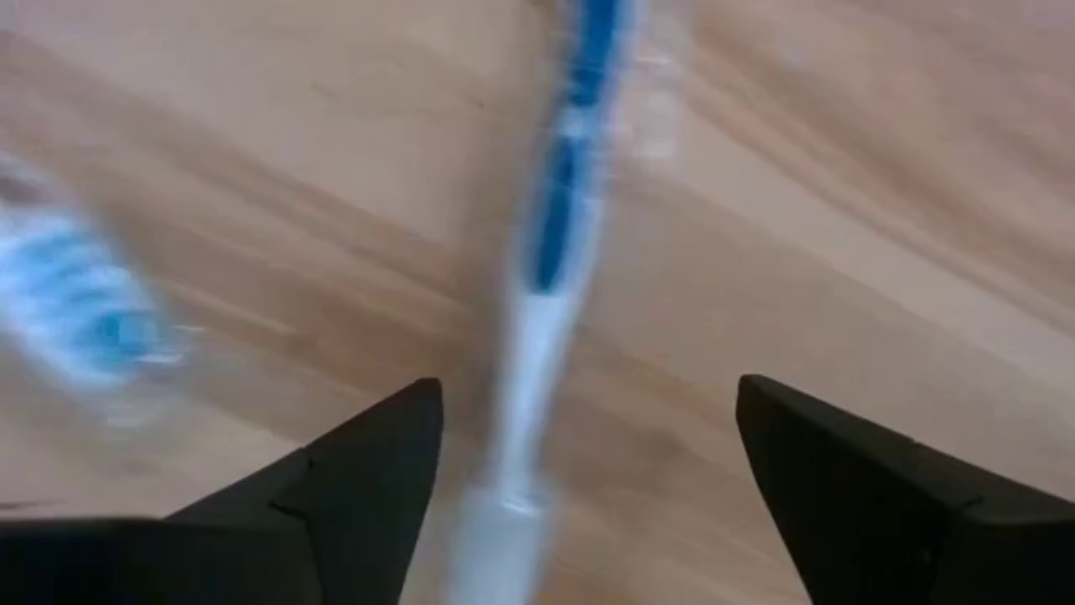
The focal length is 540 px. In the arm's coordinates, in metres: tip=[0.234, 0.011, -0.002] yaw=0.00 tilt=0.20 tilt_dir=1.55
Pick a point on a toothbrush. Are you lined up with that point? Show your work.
Toothbrush: at (498, 563)
Going straight down, the gripper lands at: (596, 375)
Error right in the image ≈ -0.022 m
Error up in the image ≈ -0.044 m
Image right, in the arm's axes = (cos(yaw), sin(yaw)) = (cos(0.00), sin(0.00)) = (1.000, 0.000)
Image up, in the arm's axes = (-sin(yaw), cos(yaw)) = (0.000, 1.000)
Move = error right × image right + error up × image up = -0.022 × (1.000, 0.000) + (-0.044) × (0.000, 1.000) = (-0.022, -0.044) m
New position = tip + move = (0.234, 0.011) + (-0.022, -0.044) = (0.212, -0.033) m
Length of the move = √((-0.022)² + (-0.044)²) = 0.049 m
Lined up (within 0.02 m)? 0.049 ≥ 0.02, so no
